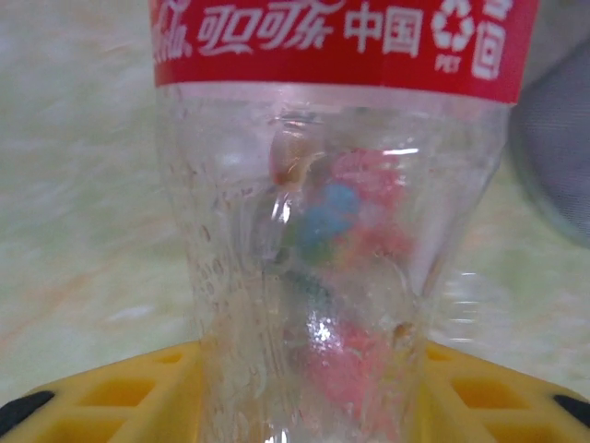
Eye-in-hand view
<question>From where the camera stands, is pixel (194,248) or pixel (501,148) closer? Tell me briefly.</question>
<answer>Should be pixel (194,248).</answer>
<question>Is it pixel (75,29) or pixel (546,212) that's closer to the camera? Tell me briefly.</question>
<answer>Pixel (75,29), I think.</answer>
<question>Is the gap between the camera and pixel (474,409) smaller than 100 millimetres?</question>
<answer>yep</answer>
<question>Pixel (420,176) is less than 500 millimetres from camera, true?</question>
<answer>yep</answer>
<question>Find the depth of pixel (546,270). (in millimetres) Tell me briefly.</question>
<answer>It's 354 millimetres away.</answer>
